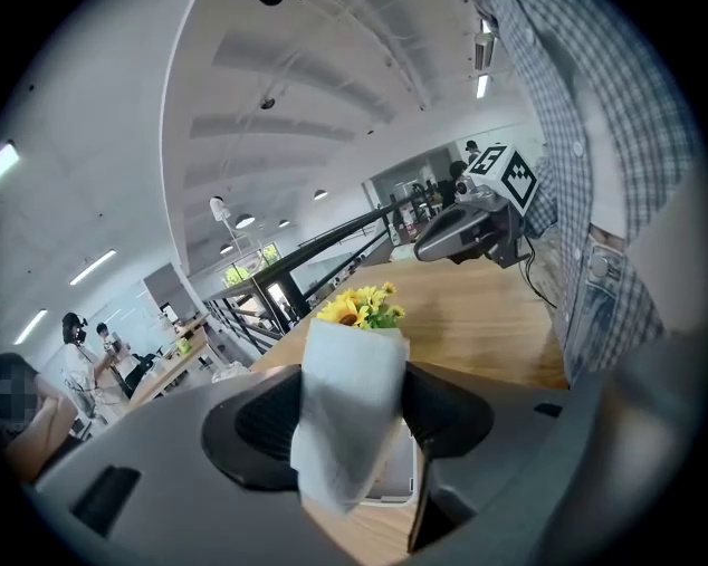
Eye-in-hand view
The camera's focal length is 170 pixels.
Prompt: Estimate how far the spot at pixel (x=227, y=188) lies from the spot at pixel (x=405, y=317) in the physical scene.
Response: 17.1 feet

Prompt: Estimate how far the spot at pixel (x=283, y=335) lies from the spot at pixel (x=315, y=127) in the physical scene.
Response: 15.6 feet

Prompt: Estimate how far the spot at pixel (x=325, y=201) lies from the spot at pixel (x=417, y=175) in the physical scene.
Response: 10.6 feet

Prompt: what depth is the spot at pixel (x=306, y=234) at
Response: 19.6 feet

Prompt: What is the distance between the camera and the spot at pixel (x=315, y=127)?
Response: 10.5 feet

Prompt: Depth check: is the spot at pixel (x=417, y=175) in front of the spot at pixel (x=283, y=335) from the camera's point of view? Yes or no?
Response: No

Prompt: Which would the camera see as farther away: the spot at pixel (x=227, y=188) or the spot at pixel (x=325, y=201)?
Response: The spot at pixel (x=325, y=201)

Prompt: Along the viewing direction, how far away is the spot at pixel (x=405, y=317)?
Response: 1.5 feet

